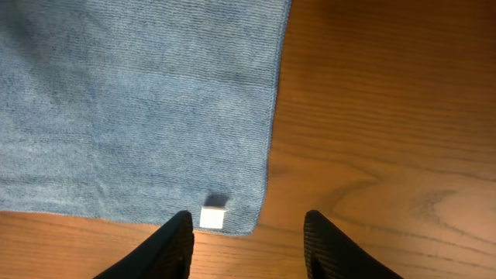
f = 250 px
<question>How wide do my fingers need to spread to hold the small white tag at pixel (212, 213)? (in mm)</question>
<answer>approx. 21mm</answer>
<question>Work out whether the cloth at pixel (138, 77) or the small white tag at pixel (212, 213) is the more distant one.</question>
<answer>the small white tag</answer>
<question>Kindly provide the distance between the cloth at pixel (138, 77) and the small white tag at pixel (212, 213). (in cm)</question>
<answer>approx. 13.4cm</answer>
